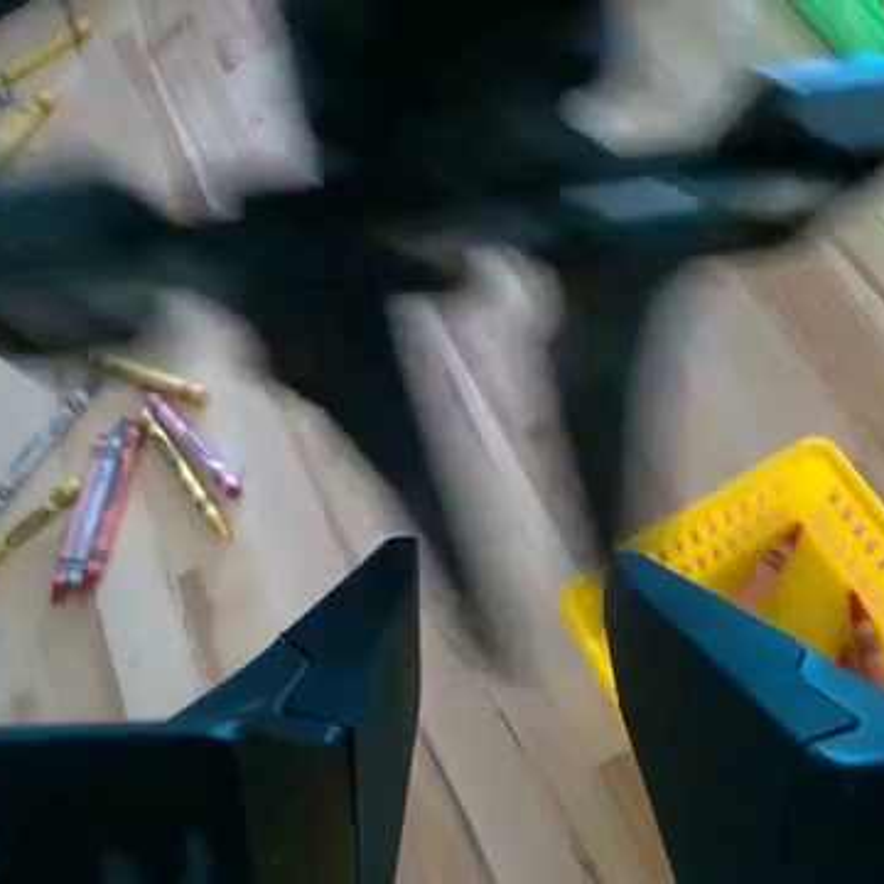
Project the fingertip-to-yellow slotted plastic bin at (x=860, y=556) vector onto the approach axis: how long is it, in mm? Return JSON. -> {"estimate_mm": 164}
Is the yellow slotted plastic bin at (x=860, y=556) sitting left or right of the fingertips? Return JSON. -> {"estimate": "right"}
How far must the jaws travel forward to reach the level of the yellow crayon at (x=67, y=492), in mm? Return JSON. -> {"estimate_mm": 293}
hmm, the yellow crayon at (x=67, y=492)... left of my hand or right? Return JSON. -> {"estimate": "left"}
